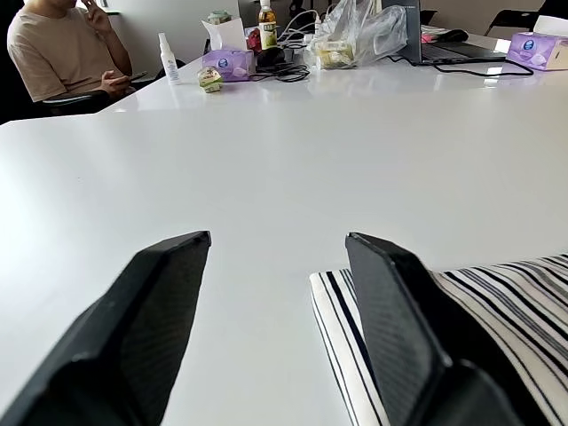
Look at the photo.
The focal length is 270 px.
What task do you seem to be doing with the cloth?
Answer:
Picking up or folding striped cloth
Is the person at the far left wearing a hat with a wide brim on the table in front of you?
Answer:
No, none is visible
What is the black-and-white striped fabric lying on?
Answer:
The white table
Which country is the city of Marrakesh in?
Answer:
Morocco
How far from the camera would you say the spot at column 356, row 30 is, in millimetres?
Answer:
676 millimeters.
